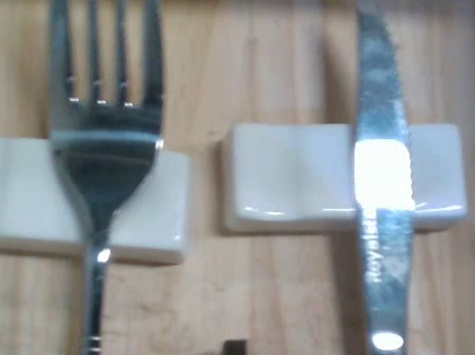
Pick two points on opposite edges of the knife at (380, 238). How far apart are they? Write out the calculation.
Real size ≈ 1.7 cm
Edges: (359, 240), (412, 236)
Size in the image = √((412 − 359)² + (240 − 236)²) = 53 px
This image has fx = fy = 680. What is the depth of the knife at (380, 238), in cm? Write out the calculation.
Distance from the camera = focal length × real size / size in the image = 680 × 1.7 / 53 = 21.8 cm
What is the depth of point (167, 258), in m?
0.212
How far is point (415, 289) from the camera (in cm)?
22.8
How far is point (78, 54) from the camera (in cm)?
20.7
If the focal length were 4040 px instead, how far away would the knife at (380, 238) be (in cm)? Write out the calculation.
Distance from the camera = focal length × real size / size in the image = 4040 × 1.7 / 53 = 129.6 cm
